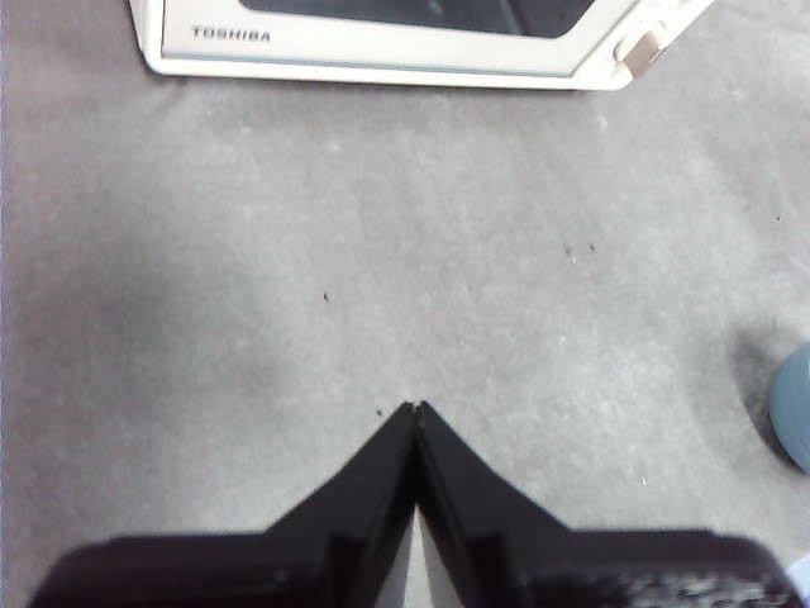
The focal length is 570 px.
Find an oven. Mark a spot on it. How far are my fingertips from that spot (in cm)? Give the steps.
Where the fingertips would meet: at (414, 421), depth ≈ 13.3 cm
Oven: at (379, 44), depth ≈ 34.3 cm
Ahead = object depth - fingertip depth = 34.3 - 13.3 = 21.0 cm
Right of the fingertips ≈ -2.1 cm
Down from the fingertips ≈ -18.1 cm
Straight-line distance = sqrt(ahead^2 + right^2 + down^2) = sqrt(21.0^2 + (-2.1)^2 + (-18.1)^2) = 27.8 cm
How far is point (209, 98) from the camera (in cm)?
34.7
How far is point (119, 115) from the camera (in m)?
0.320
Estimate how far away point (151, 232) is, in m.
0.303
